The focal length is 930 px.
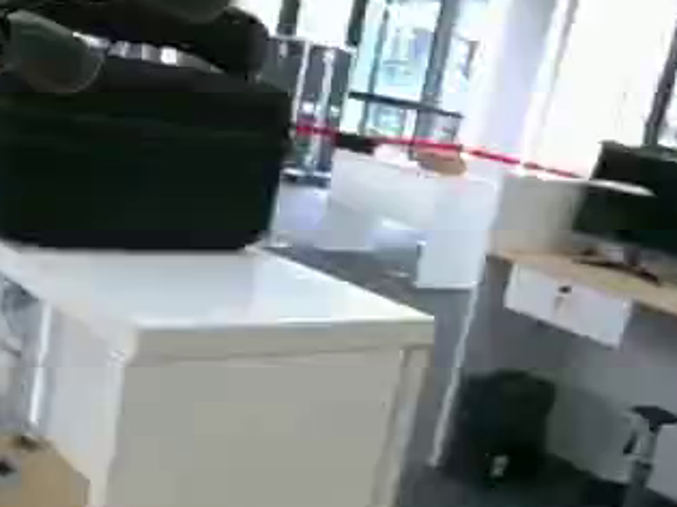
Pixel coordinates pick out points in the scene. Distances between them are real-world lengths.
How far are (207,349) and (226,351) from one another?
0.43 inches

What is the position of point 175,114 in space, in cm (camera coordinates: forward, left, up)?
(53.0, 9.5, 7.9)

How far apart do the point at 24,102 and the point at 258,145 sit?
15.1cm

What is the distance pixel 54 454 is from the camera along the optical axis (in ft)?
2.667

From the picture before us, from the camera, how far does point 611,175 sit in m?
2.806

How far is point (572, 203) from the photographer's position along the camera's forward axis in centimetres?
287.0

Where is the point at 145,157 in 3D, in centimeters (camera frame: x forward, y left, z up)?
(52.6, 11.2, 5.4)

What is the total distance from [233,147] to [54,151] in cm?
11.5

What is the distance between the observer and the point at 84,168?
0.505 m

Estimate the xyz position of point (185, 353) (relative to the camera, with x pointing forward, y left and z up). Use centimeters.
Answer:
(41.2, 7.0, -4.5)

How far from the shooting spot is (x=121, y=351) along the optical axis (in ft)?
1.310

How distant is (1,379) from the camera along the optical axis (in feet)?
2.685

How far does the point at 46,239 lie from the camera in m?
0.506

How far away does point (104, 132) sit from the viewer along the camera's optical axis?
0.505m

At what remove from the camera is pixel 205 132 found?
54.7 cm
